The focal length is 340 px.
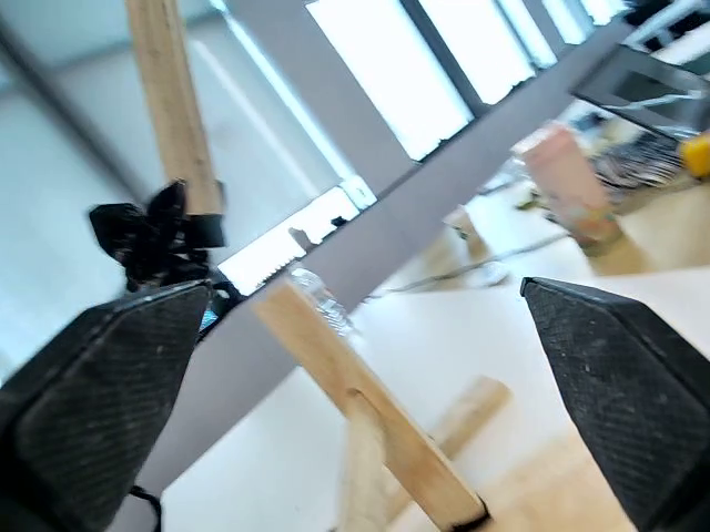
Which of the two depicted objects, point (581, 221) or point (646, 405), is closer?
point (646, 405)

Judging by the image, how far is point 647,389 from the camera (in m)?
0.057

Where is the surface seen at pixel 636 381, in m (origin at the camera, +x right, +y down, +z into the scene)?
(0.048, 0.018, 0.059)

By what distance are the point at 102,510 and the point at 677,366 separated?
3.79 inches

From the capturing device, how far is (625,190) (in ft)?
1.702

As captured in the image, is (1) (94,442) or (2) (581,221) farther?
(2) (581,221)

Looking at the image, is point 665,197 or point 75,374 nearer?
point 75,374

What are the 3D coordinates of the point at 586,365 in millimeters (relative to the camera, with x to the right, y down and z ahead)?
(47, 18, 71)

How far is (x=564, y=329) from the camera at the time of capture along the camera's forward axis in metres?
0.079

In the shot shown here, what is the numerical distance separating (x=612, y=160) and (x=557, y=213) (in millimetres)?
230

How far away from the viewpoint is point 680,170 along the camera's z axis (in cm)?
46.2

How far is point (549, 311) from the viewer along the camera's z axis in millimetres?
85

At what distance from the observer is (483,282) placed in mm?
563

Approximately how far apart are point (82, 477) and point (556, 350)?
9.7 cm

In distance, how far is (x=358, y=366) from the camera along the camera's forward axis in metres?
0.216

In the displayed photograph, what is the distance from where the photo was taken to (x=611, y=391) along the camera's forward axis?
0.211ft

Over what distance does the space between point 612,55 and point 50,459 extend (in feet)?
3.065

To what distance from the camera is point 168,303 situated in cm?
7.6

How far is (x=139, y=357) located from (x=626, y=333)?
91 mm

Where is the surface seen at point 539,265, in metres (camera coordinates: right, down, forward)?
(0.262, -0.019, 0.498)

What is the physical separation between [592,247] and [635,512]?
0.478 m
